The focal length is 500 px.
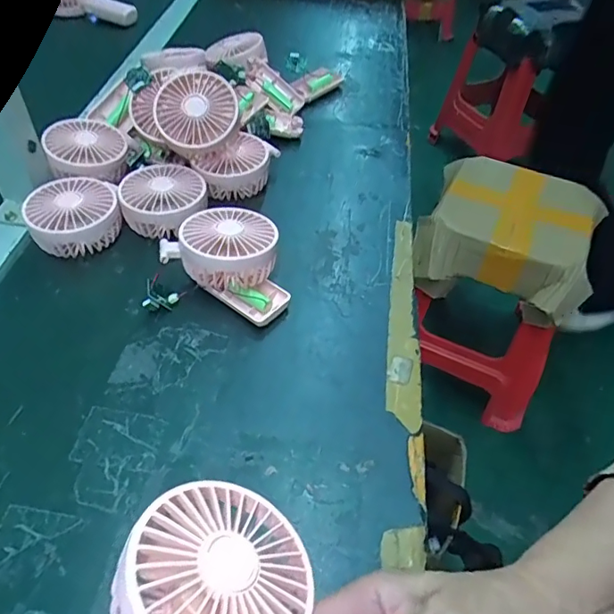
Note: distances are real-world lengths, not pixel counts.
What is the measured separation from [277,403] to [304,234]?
0.21m

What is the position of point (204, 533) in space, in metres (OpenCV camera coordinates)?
(-0.046, 0.102, 0.226)

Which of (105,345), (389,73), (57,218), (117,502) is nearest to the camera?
(117,502)

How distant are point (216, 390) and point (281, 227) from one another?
208mm

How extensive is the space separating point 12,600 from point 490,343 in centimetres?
131.7

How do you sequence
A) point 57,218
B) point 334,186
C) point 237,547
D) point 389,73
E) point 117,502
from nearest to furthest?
point 237,547, point 117,502, point 57,218, point 334,186, point 389,73

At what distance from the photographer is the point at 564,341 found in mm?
1301

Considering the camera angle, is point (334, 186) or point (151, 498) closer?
point (151, 498)

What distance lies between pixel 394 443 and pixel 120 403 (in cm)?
21.7

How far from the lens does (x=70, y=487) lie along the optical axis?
0.35 metres

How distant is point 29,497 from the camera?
1.139ft

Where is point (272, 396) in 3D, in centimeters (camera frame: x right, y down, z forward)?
(-2.8, 7.2, 40.5)

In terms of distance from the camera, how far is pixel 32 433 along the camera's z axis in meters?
0.38

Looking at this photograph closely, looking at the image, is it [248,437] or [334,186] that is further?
[334,186]

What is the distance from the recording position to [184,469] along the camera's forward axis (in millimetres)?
362

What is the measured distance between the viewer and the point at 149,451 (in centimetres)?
37.1

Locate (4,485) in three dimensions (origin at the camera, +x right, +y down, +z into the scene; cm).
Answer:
(-21.2, 12.5, 35.1)

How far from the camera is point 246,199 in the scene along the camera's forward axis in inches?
22.69

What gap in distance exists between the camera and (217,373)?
420 mm

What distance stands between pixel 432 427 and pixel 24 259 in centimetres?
65.3

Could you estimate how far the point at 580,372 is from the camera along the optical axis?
132.5 centimetres

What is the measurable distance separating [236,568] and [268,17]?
107.8 cm
